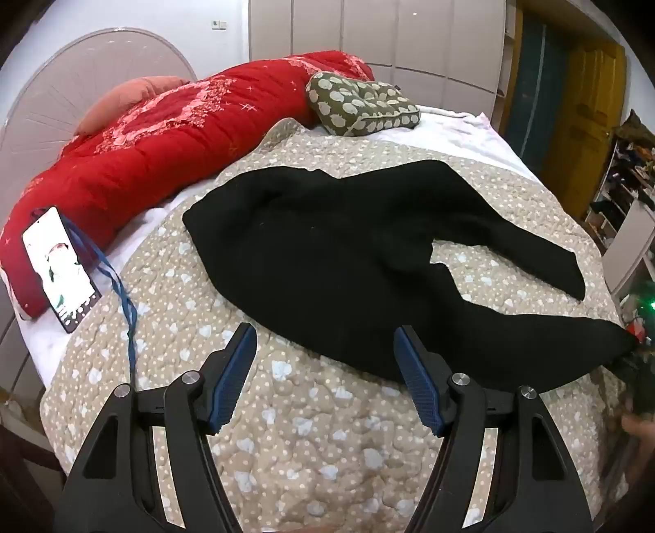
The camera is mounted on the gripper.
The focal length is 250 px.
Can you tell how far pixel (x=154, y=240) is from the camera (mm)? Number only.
284

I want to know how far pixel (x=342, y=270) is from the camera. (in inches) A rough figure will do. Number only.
9

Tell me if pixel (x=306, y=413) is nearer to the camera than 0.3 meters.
yes

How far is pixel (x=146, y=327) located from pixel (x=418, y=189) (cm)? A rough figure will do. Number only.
35

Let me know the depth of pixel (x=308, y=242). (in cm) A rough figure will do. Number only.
27

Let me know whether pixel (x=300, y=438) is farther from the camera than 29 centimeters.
no

